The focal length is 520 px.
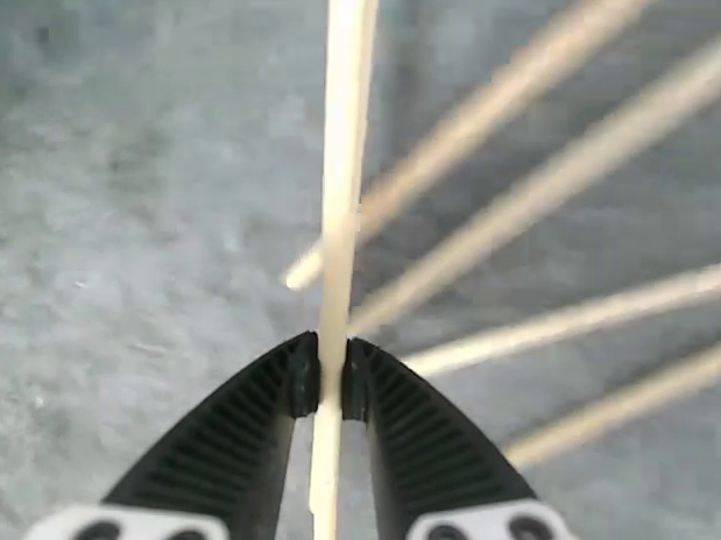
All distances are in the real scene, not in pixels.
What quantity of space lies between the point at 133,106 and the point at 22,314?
2.51 inches

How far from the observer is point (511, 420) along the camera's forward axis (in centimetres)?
14.6

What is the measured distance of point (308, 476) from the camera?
15.5 cm

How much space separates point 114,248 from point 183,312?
0.073 feet

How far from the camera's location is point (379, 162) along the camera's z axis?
0.117 m

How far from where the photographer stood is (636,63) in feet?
0.352

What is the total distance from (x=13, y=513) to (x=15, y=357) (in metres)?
0.061

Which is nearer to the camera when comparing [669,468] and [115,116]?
[115,116]

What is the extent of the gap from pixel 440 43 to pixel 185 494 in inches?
3.72

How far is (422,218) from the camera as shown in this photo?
122 millimetres

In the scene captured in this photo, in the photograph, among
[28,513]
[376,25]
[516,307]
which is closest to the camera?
[376,25]

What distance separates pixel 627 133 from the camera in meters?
0.113

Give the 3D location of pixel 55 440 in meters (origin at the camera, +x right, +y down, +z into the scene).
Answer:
(-0.087, 0.049, 0.153)

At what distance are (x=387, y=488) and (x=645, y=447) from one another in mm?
99

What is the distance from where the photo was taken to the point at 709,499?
0.512 feet

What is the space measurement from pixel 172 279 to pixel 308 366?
41 mm

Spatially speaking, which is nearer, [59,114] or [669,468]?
[59,114]

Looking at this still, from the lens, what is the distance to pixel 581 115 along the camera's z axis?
112 mm

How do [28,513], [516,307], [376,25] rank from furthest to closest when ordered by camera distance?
[28,513] > [516,307] > [376,25]

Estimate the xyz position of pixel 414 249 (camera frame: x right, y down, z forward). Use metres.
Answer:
(0.013, -0.005, 0.126)

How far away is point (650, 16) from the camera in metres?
0.103

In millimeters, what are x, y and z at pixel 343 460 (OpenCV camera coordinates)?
(-5, 54, 151)

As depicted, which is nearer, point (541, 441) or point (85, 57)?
point (85, 57)
